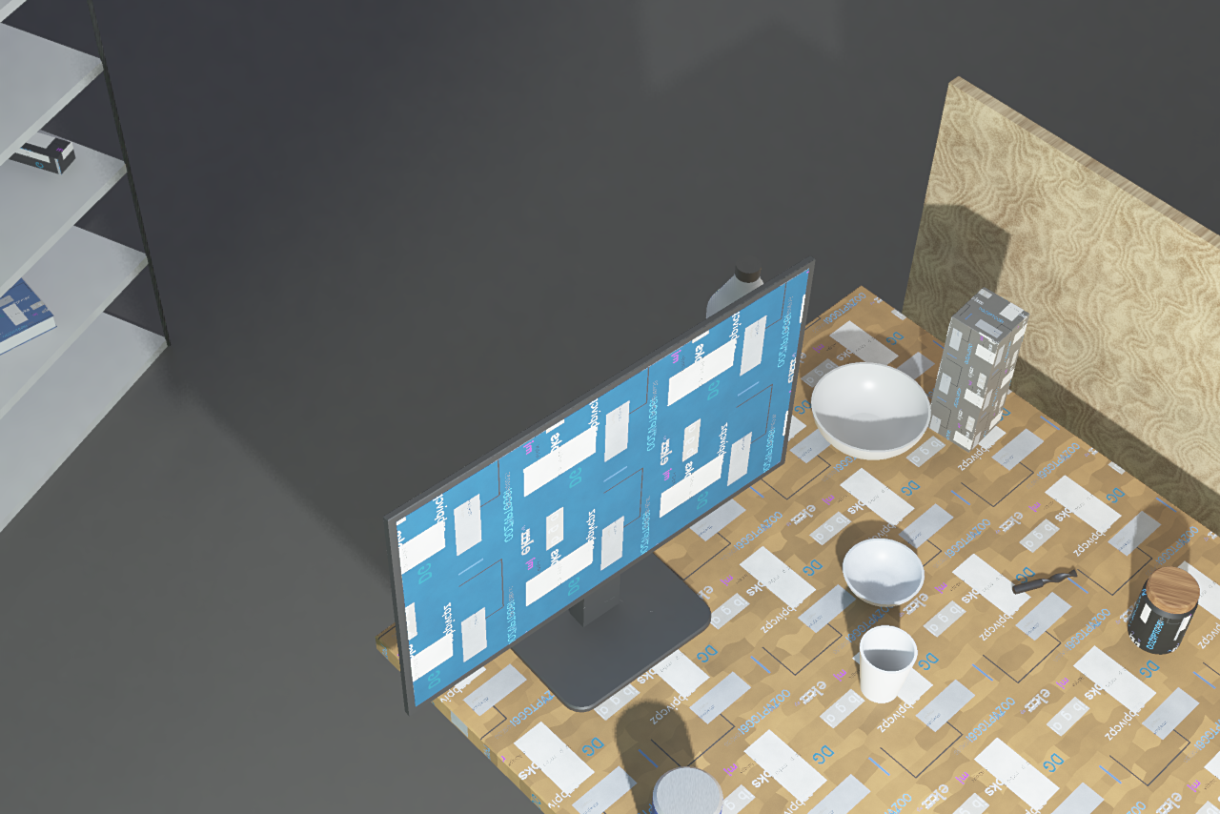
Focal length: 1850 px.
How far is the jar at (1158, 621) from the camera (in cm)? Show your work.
Physical size ~ 10.8 cm
Edges: (1145, 650), (1182, 569)
Size in the image = sqrt((1182 - 1145)**2 + (650 - 569)**2) = 89 px
Depth = focal length * physical size / size in the image = 1850 * 10.8 / 89 = 224.5 cm
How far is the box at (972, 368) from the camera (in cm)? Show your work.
Physical size ~ 9.5 cm
Edges: (942, 360), (1011, 379)
Size in the image = sqrt((1011 - 942)**2 + (379 - 360)**2) = 72 px
Depth = focal length * physical size / size in the image = 1850 * 9.5 / 72 = 244.1 cm
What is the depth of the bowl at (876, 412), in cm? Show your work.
Physical size ~ 15.2 cm
Edges: (812, 396), (927, 425)
Size in the image = sqrt((927 - 812)**2 + (425 - 396)**2) = 119 px
Depth = focal length * physical size / size in the image = 1850 * 15.2 / 119 = 236.3 cm
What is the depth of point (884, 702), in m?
2.140
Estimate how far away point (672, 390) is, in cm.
196.3
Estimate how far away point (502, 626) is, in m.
2.032
